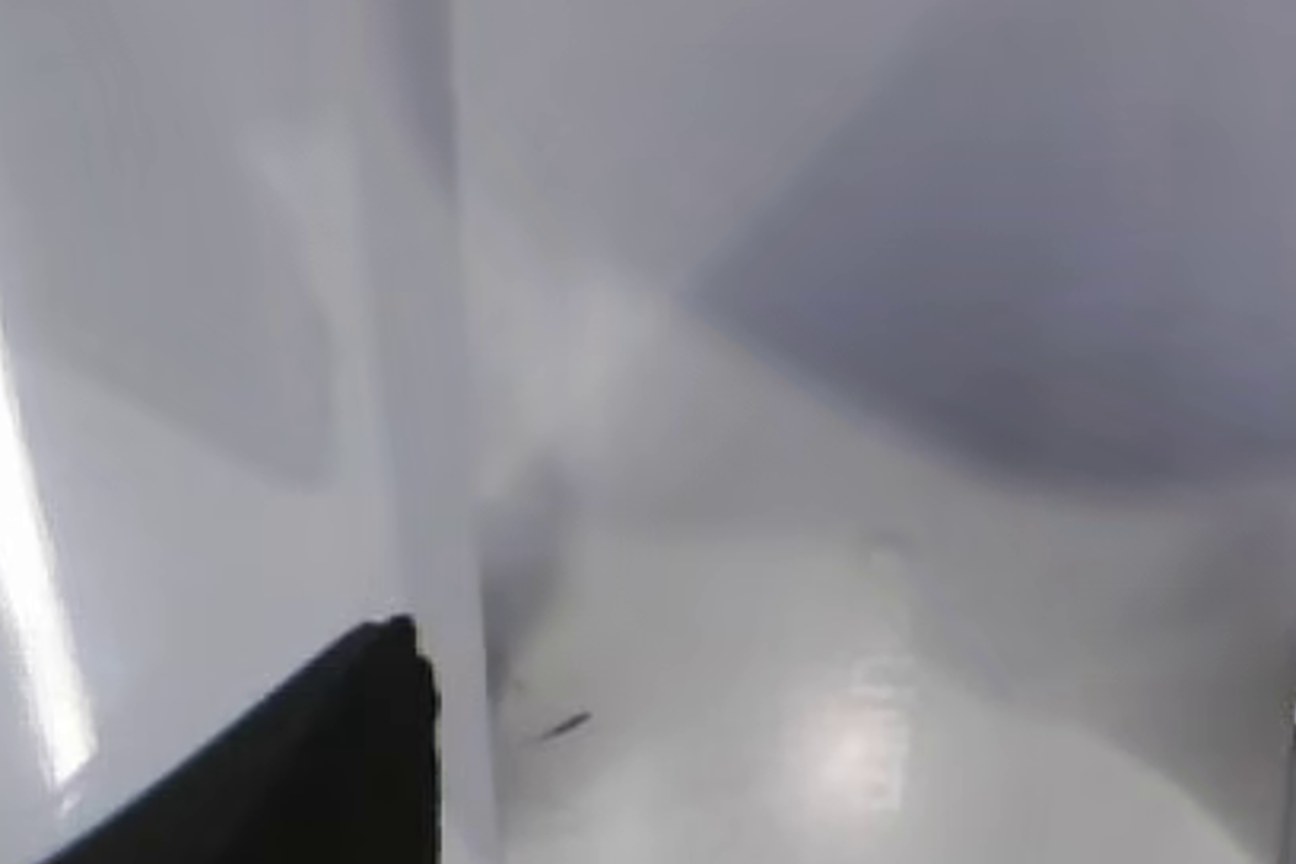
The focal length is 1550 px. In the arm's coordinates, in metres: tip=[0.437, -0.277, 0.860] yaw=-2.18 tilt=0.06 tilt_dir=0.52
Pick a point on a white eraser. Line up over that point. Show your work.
White eraser: at (910, 478)
Going straight down, the gripper lands at: (866, 713)
Error right in the image ≈ 0.002 m
Error up in the image ≈ 0.021 m
Image right, in the arm's axes = (cos(yaw), sin(yaw)) = (cos(-2.18), sin(-2.18)) = (-0.572, -0.820)
Image up, in the arm's axes = (-sin(yaw), cos(yaw)) = (0.820, -0.572)
Move = error right × image right + error up × image up = 0.002 × (-0.572, -0.820) + 0.021 × (0.820, -0.572) = (0.016, -0.014) m
Goal = tip + move = (0.437, -0.277) + (0.016, -0.014) = (0.453, -0.291) m
Distance to move = √(0.016² + (-0.014)²) = 0.021 m
Lined up before the move (within 0.02 m)? 0.021 ≥ 0.02, so no
